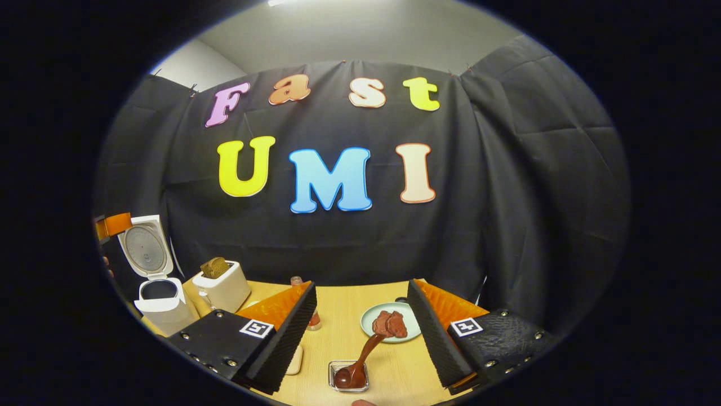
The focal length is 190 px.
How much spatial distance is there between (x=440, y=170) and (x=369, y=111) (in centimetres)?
49.6

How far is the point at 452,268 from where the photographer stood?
0.775 metres

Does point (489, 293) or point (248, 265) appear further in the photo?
point (248, 265)

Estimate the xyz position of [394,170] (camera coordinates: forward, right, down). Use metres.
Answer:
(0.823, 0.147, -0.186)

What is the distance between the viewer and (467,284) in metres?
0.733

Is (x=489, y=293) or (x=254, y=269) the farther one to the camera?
(x=254, y=269)

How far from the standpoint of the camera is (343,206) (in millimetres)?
802

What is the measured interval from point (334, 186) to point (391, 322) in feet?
2.112

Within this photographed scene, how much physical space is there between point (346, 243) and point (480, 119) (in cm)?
109.0

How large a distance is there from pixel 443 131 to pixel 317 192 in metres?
0.756

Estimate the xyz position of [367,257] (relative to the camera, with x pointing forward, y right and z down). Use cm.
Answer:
(81.3, 2.4, 27.1)

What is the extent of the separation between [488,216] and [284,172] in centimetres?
99.0

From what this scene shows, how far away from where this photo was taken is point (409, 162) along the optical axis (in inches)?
32.65

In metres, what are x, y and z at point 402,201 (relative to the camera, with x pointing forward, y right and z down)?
(0.827, 0.185, -0.026)

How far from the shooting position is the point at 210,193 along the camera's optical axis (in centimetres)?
69.2

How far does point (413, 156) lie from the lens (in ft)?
2.729

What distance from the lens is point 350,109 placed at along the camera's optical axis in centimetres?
80.7

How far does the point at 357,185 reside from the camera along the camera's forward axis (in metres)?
0.808

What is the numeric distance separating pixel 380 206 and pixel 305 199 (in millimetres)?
338

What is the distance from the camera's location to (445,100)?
864 mm
